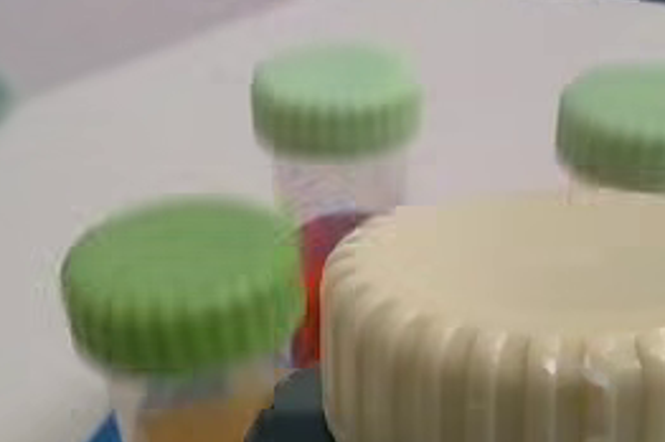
- Tell me if the green cap at (186,285) would slide into a 20 mm opening without touching the sides.
Options: Yes | No
- No
- Looking at this photo, what's the depth of the green cap at (186,285)?
Options: 139 mm | 68 mm
- 139 mm
- please estimate depth for the cream cap at (552,361)
Options: 57 mm | 29 mm
- 57 mm
